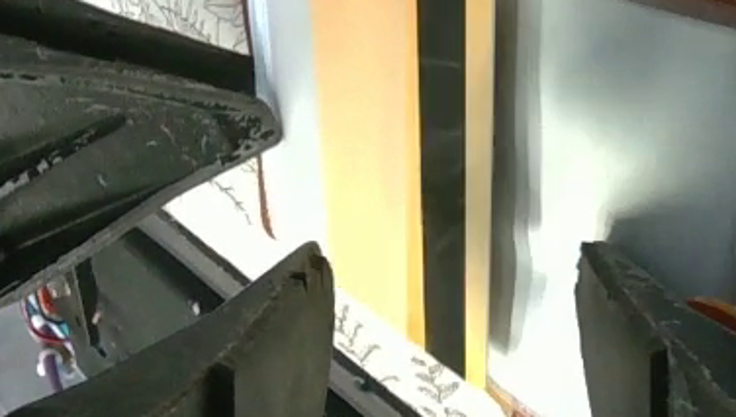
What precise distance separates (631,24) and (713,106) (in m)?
0.017

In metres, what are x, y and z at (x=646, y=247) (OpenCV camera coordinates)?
(0.045, 0.006, 0.133)

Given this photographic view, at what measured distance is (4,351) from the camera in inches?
26.10

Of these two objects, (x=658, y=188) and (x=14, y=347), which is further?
(x=14, y=347)

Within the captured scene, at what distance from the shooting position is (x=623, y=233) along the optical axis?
136mm

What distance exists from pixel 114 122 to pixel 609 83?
11.2 centimetres

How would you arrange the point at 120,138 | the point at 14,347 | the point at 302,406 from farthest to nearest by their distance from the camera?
1. the point at 14,347
2. the point at 120,138
3. the point at 302,406

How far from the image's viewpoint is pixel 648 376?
9.1 cm

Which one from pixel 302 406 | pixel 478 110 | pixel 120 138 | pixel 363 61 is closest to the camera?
pixel 302 406

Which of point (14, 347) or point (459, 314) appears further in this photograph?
point (14, 347)

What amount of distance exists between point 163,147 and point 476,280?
0.262 ft

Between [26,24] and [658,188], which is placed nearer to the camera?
[658,188]

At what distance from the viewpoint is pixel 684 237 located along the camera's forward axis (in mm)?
126

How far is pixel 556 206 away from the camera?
145 millimetres

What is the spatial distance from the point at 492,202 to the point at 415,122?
0.021 meters

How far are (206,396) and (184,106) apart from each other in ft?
0.388

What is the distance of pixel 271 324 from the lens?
0.106 meters

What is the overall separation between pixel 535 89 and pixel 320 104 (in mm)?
61

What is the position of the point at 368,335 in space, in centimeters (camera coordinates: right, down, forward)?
(0.1, 3.3, 22.8)

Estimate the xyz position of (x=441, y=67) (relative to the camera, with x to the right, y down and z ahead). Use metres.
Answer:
(0.013, -0.025, 0.150)

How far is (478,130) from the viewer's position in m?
0.149

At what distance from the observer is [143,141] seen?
0.196 meters

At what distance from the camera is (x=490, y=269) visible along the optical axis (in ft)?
0.529
